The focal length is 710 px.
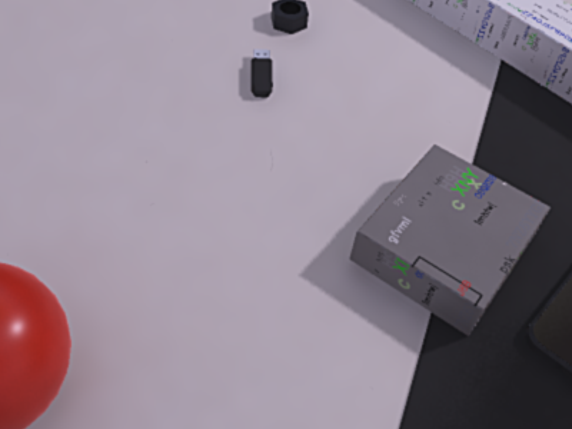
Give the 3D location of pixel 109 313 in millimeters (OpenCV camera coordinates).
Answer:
(-91, 51, 366)

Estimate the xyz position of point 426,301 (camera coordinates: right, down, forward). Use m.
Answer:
(0.074, 0.045, 0.377)

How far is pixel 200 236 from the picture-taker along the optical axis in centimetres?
40.1

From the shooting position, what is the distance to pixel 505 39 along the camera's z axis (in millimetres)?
510

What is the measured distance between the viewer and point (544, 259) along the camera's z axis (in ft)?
1.345

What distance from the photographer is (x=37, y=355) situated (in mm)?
288

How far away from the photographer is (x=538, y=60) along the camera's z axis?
499 millimetres

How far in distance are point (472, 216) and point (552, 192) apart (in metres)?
0.085

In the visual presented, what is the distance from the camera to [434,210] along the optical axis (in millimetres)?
390

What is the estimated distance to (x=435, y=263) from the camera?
1.207ft

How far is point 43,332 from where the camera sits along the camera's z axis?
292 millimetres
